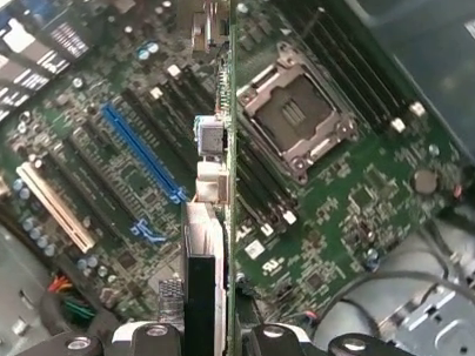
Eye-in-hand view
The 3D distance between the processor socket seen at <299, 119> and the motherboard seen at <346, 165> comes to 5.5 centimetres.
